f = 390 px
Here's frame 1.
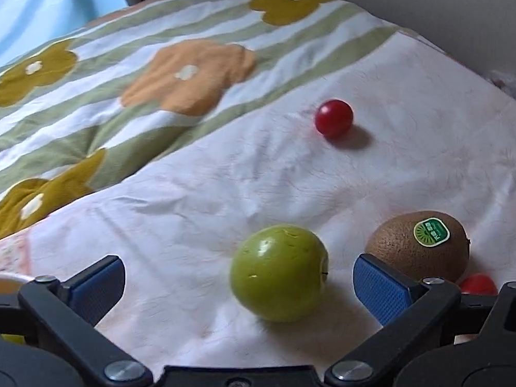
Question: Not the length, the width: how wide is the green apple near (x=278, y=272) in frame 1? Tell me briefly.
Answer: About 5.2 cm across.

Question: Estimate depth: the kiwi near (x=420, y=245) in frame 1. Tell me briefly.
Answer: 19.3 cm from the camera.

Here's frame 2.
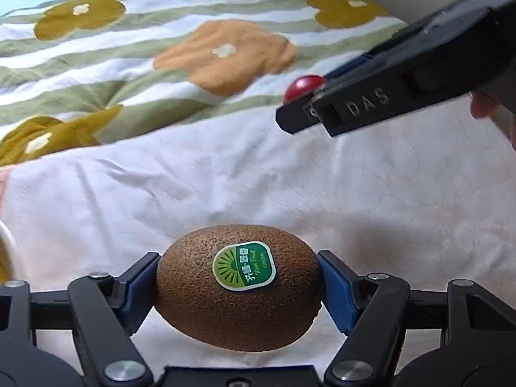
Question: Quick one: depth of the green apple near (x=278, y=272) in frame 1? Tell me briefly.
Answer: I'd say 18.9 cm.

